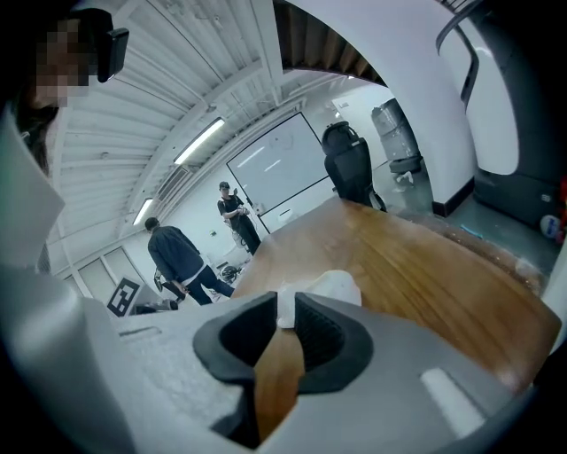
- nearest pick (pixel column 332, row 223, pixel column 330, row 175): pixel column 332, row 223
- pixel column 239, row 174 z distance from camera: 1.64 metres
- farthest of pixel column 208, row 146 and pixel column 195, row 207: pixel column 195, row 207
